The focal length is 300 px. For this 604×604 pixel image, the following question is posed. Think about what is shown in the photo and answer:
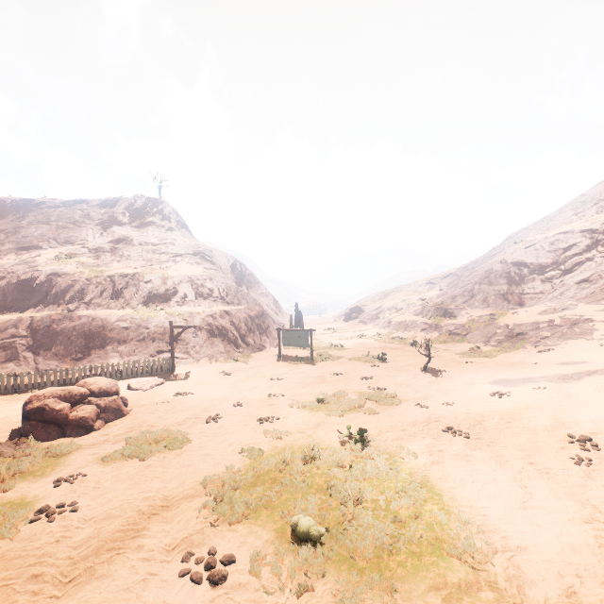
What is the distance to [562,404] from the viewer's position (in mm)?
10312

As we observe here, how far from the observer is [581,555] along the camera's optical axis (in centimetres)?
468

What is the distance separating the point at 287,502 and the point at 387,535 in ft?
6.60

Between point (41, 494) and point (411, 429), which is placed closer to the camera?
point (41, 494)

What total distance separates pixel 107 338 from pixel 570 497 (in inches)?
864

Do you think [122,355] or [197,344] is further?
[197,344]

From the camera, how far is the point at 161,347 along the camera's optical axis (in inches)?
774

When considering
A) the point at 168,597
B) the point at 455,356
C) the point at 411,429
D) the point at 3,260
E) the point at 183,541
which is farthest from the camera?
the point at 3,260

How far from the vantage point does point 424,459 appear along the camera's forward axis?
298 inches

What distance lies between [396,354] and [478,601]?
18.7 meters

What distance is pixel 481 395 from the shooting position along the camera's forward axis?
39.3ft

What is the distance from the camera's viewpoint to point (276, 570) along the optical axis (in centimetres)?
452

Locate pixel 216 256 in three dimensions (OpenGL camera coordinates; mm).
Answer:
(-11772, 6309, -41625)

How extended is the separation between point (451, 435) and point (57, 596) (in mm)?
9027

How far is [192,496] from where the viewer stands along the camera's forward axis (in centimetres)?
638

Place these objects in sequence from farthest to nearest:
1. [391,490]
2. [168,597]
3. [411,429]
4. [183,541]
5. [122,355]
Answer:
[122,355], [411,429], [391,490], [183,541], [168,597]

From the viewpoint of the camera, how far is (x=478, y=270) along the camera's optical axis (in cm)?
3609

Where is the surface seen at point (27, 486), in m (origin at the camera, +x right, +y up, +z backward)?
(-6.23, -4.19, -6.86)

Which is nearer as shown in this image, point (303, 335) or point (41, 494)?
point (41, 494)

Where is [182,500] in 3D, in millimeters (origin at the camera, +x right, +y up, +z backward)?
(-2472, -4114, -6254)

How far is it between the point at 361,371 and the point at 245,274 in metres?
33.9

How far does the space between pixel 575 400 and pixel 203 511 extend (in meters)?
12.3

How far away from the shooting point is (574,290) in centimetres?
2369
